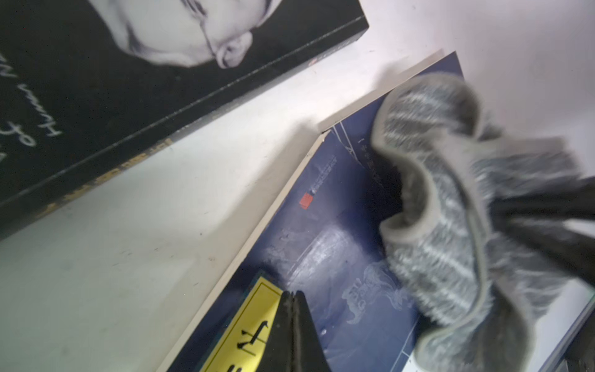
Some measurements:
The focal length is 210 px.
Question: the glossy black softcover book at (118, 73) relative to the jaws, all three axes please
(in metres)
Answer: 0.071 m left, 0.087 m up and 0.032 m forward

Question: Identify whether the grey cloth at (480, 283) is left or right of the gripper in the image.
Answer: right

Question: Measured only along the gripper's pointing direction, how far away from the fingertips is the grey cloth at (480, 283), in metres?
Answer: 0.012 m

